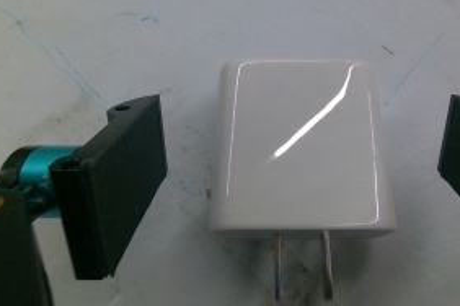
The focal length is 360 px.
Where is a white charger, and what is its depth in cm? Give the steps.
Pixel: (300, 183)
Endpoints: (214, 179), (387, 179)
Span in the image = 387 − 214 = 173 px
Real span ≈ 4.4 cm
Depth = focal length × real span ÷ span in the image = 360 × 4.4 ÷ 173 = 9.2 cm
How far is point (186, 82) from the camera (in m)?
0.132
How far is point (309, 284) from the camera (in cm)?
10.4
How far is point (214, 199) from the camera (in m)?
0.089
